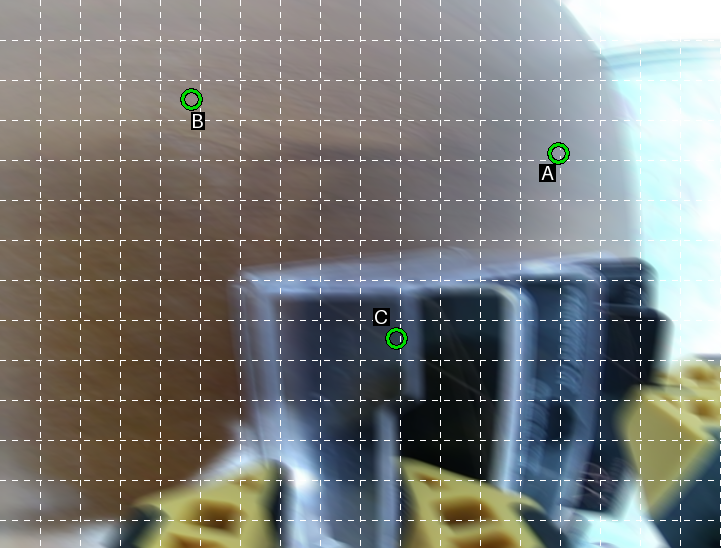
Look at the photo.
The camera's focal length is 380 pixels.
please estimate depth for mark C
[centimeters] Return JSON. {"estimate_cm": 7.5}
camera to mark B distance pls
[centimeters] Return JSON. {"estimate_cm": 8.4}
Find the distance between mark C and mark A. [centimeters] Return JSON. {"estimate_cm": 22.2}
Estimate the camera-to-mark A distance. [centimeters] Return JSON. {"estimate_cm": 21.7}
